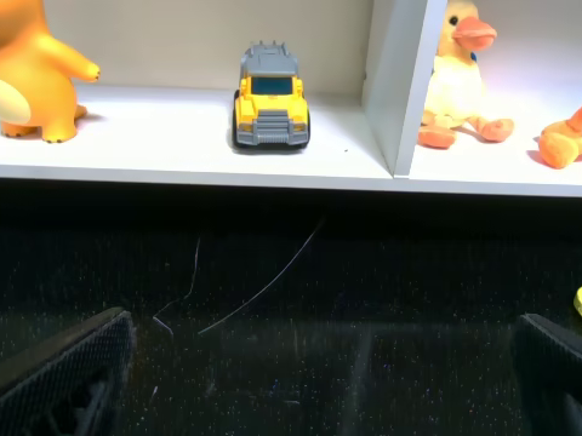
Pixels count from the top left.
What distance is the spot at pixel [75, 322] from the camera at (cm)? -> 28.5 cm.
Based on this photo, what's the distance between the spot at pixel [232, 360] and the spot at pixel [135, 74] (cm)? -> It comes to 34.3 cm.
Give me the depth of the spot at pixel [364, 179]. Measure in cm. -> The spot at pixel [364, 179] sits about 29.3 cm away.
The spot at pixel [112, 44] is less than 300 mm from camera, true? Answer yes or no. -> No.
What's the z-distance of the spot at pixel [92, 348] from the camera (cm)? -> The depth is 8.2 cm.
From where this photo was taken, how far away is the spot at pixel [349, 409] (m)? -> 0.238 m from the camera.
